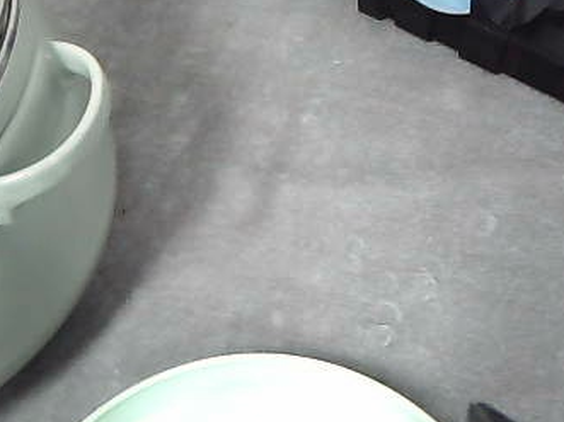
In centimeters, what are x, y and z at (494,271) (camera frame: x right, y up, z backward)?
(9.4, -2.7, -35.1)

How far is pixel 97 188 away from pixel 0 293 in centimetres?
6.8

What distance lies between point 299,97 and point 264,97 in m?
0.019

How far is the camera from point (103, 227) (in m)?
0.348

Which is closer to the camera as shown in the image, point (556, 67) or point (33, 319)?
point (33, 319)

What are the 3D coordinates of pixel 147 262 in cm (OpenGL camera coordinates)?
(-6.7, -2.6, -37.9)

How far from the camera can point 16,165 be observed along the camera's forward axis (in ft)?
0.904

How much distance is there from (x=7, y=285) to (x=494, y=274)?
0.209m

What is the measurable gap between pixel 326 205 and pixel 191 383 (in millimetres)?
116

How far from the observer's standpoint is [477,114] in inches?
15.82

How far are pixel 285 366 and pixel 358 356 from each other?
39mm

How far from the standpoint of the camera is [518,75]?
1.337 feet

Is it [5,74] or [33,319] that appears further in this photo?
[33,319]

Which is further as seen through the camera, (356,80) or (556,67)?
(356,80)

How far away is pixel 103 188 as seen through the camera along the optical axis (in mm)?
344

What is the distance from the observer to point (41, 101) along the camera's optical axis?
291 millimetres

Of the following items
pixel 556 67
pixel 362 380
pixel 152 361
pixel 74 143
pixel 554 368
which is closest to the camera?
pixel 74 143

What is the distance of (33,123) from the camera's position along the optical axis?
284 mm

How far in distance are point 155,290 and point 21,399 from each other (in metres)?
0.080

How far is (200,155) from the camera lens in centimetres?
41.3

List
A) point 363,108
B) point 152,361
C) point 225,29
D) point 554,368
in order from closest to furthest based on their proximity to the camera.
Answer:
point 554,368
point 152,361
point 363,108
point 225,29

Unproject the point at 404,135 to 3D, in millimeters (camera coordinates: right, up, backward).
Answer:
(62, 38, -401)

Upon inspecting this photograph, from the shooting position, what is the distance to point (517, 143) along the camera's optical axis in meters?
0.389
